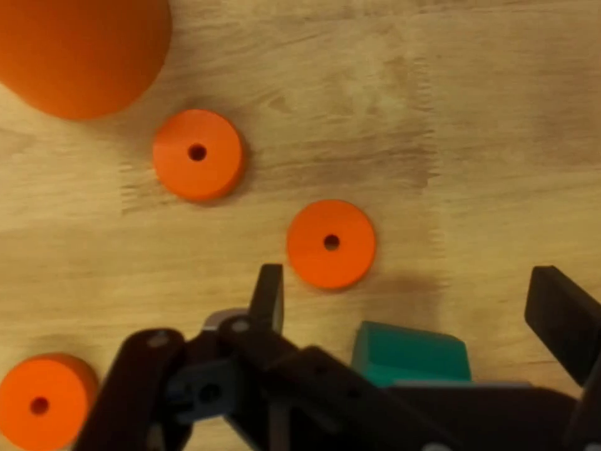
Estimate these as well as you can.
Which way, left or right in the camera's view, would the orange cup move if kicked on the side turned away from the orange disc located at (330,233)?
right
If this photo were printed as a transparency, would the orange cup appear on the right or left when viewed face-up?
left
